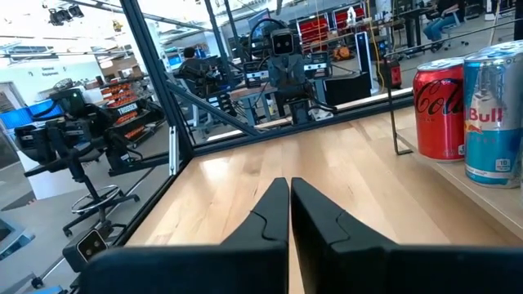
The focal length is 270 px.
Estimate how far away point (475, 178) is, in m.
0.289
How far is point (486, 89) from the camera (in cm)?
24.7
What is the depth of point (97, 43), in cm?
444.7
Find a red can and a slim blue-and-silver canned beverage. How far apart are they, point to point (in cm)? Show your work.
Red can: pixel (438, 77), depth ≈ 31.2 cm
Slim blue-and-silver canned beverage: pixel (493, 66), depth ≈ 23.9 cm
Gap in the image plane ≈ 0.9 cm
Depth gap = 31.2 − 23.9 = 7.3 cm
Total distance = √(gap in the image plane² + depth gap²) = √(0.9² + 7.3²) = 7.4 cm
